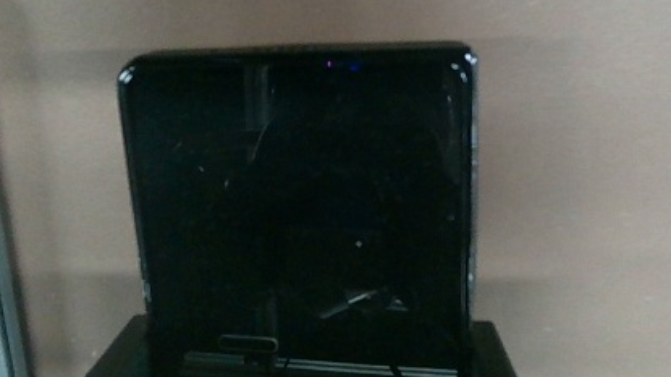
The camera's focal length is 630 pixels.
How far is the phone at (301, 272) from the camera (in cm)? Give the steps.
True span ≈ 6.9 cm
Edges: (143, 272), (472, 272)
Span in the image = 472 − 143 = 329 px
Distance = focal length × true span ÷ span in the image = 630 × 6.9 ÷ 329 = 13.2 cm
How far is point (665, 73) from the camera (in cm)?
14.8
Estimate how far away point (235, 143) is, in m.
0.123
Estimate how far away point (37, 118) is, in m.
0.152
